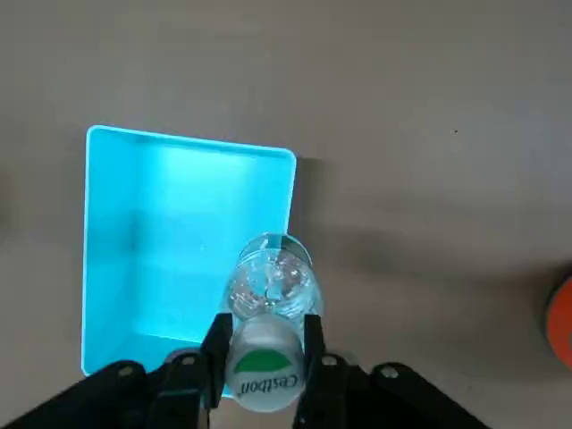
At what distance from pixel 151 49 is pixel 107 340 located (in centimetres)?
40.4

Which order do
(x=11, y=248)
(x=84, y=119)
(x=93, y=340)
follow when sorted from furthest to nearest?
1. (x=11, y=248)
2. (x=84, y=119)
3. (x=93, y=340)

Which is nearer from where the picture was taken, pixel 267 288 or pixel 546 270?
pixel 267 288

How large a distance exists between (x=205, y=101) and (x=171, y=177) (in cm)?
11.6

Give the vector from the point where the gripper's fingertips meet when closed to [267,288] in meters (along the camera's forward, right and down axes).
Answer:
(0.013, -0.001, -0.017)

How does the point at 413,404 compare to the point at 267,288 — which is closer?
the point at 413,404

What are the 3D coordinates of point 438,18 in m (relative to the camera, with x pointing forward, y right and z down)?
(0.443, 0.194, -0.259)

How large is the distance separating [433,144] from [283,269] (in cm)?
37.7

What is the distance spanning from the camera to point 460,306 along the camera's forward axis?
513mm

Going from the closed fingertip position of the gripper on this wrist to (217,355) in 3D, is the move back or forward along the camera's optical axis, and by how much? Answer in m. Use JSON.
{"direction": "back", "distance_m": 0.037}

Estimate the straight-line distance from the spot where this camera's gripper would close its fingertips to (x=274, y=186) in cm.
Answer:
34.8

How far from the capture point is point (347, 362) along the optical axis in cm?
10.8

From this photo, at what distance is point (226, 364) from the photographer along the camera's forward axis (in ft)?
0.427

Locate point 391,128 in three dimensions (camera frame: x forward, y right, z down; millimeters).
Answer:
(470, 141, -124)

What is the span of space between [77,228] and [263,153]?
11.88 inches

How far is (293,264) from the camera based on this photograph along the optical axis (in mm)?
184

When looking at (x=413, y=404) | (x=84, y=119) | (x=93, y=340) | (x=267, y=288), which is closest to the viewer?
(x=413, y=404)

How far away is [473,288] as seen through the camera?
50.7cm

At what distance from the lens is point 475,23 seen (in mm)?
442

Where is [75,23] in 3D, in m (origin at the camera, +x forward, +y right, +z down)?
(0.460, -0.283, -0.262)

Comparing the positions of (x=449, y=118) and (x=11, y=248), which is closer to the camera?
(x=449, y=118)

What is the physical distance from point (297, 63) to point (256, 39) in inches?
2.44

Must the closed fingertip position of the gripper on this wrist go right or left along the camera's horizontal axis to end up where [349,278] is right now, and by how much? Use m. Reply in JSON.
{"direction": "right", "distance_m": 0.100}

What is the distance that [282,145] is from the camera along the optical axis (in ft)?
1.572

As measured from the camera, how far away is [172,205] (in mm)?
501

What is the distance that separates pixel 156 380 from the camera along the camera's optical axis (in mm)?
105

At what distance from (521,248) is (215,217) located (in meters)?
0.442
